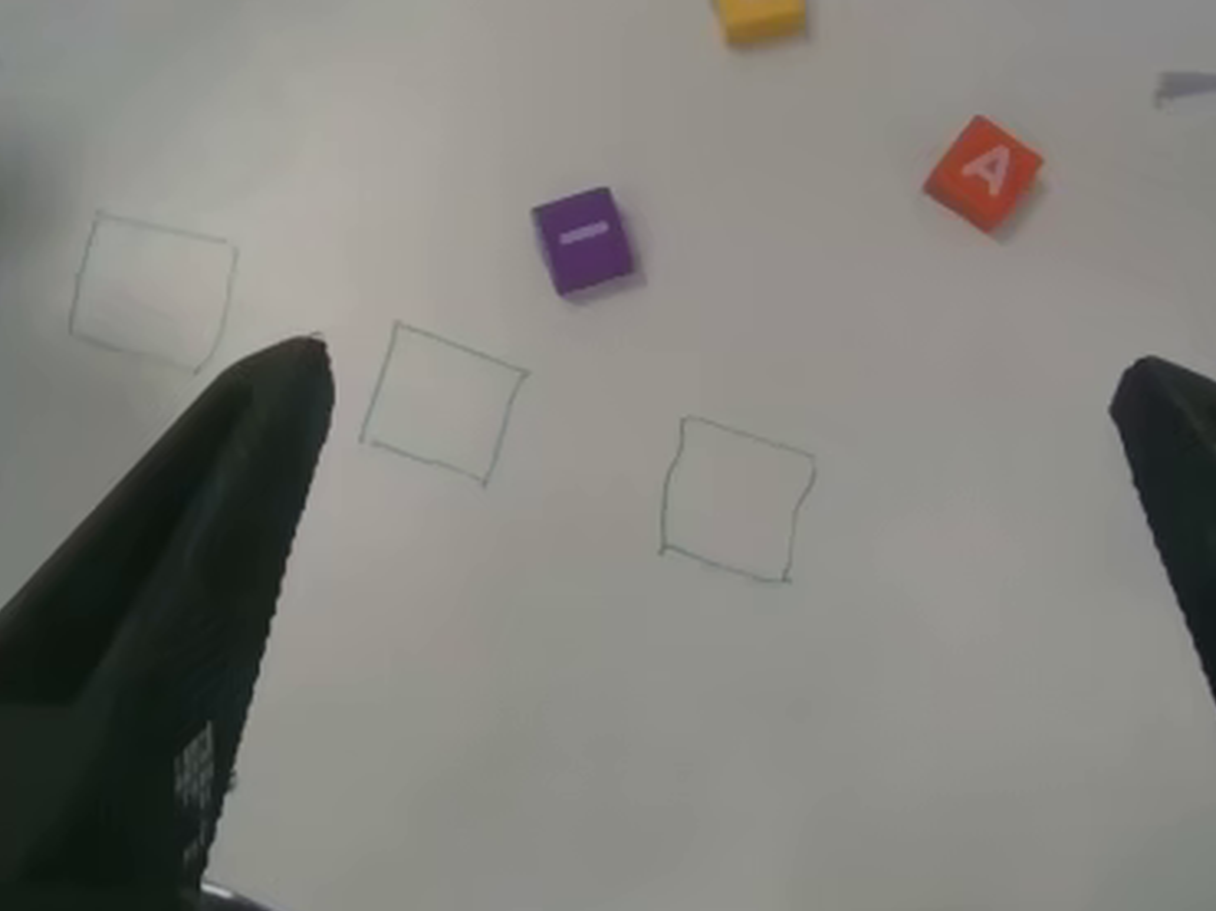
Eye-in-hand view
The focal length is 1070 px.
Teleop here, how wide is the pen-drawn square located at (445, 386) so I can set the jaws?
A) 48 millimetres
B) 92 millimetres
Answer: A
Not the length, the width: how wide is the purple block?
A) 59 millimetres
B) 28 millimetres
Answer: B
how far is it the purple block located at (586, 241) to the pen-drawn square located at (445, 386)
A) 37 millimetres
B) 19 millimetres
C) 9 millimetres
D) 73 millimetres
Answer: D
